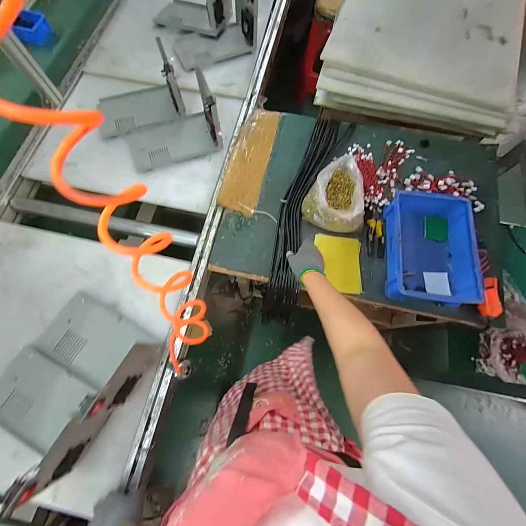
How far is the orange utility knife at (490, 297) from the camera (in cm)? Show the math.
Edges: (485, 277), (492, 318)
True size across the view ≈ 11.2 cm
Size in pixels = √((492 - 485)² + (318 - 277)²) = 42 px
Focal length ≈ 260 px
Distance from the camera = focal length · true size / size in pixels = 260 · 11.2 / 42 = 69.3 cm
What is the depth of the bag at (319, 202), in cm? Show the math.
Edges: (345, 154), (345, 233)
True size across the view ≈ 21.8 cm
Size in pixels = 233 - 154 = 79 px
Distance from the camera = focal length · true size / size in pixels = 260 · 21.8 / 79 = 71.7 cm
